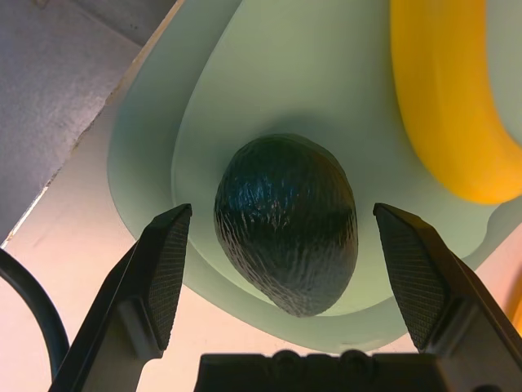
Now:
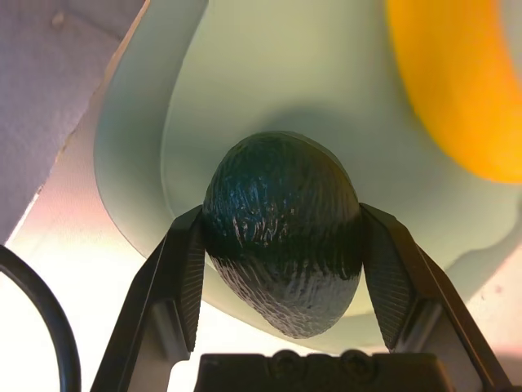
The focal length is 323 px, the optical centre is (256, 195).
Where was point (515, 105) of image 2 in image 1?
[491, 136]
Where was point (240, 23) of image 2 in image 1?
[257, 41]
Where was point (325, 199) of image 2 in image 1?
moved
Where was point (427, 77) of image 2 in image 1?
[421, 106]
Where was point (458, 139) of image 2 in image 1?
[442, 161]
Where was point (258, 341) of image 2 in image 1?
[250, 333]
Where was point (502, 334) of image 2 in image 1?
hidden
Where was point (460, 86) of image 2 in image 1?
[448, 117]
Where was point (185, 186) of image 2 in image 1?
[193, 188]
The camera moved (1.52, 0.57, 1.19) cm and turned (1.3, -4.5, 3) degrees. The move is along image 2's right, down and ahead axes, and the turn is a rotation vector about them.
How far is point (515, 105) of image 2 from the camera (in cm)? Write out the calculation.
Match in image 1: (491, 136)
Lens distortion: small
Corrected for the turn = (491, 136) rotated by (-1.3, 4.5, -3) degrees = (527, 126)
Parallax in y = 126 − 105 = 21 px
Pixels from centre = 126 − 195 = -69 px
Depth = (focal length × move down − pixels from centre × move ahead) ÷ parallax = (323 × 0.57 − (-69) × 1.19) ÷ 21 = (184.11 − (-82.11)) ÷ 21 = 266.22 ÷ 21 = 12.7 cm
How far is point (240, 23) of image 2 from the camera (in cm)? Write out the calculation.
Match in image 1: (257, 41)
Lens distortion: small
Corrected for the turn = (257, 41) rotated by (-1.3, 4.5, -3) degrees = (274, 49)
Parallax in x = 274 − 240 = 34 px
Pixels from centre = 274 − 256 = 18 px
Depth = (focal length × move right − pixels from centre × move ahead) ÷ parallax = (323 × 1.52 − 18 × 1.19) ÷ 34 = (490.96 − 21.42) ÷ 34 = 469.54 ÷ 34 = 13.8 cm
